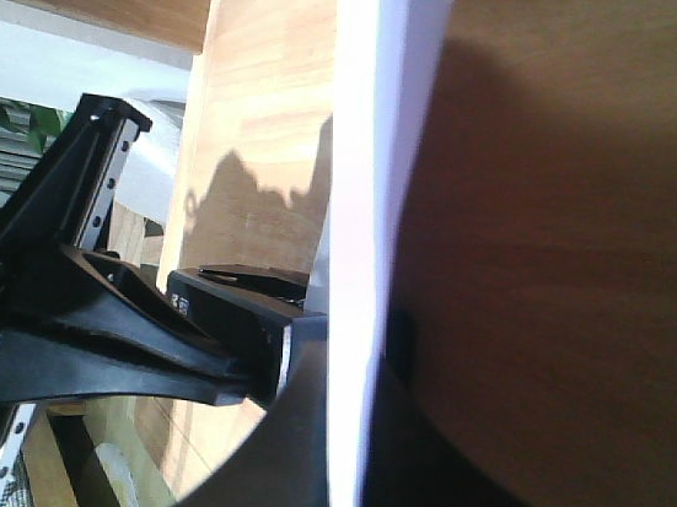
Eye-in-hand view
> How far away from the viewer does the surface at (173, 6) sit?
Approximately 17.2 inches.
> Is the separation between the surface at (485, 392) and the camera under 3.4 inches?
No.
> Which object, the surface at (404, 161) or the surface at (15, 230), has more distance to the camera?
The surface at (15, 230).
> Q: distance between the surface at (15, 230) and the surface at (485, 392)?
Approximately 6.1 inches.
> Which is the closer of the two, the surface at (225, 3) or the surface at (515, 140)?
The surface at (515, 140).
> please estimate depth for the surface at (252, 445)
Approximately 3.1 inches.
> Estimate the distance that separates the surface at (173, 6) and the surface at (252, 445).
Approximately 16.8 inches.
